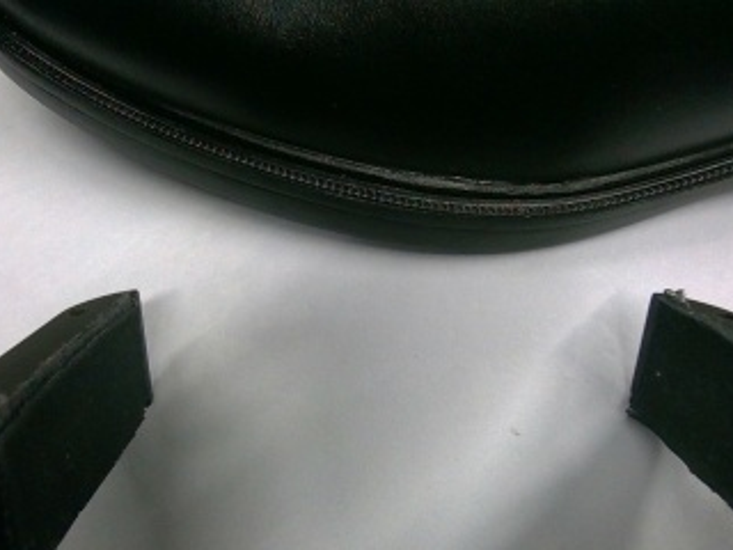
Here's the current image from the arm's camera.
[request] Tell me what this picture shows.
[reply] A black, leather-like item with a zipper-like seam along its curved edge lies on a white surface, with two dark gripper fingers at the lower left and right.
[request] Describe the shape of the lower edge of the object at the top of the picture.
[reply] The lower edge is a smooth, rounded curve that bulges downward.
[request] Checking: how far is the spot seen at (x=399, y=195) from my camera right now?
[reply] The spot seen at (x=399, y=195) sits 9.9 centimetres from the camera.
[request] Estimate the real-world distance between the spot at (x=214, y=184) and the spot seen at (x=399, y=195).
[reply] The vector from the spot at (x=214, y=184) to the spot seen at (x=399, y=195) has a length of 4.2 centimetres.
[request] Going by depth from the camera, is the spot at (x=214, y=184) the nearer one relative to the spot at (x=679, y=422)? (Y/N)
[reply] N
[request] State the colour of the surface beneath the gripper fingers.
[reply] The surface is white, with greyish shadows.
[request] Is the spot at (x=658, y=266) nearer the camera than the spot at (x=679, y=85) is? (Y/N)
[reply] N
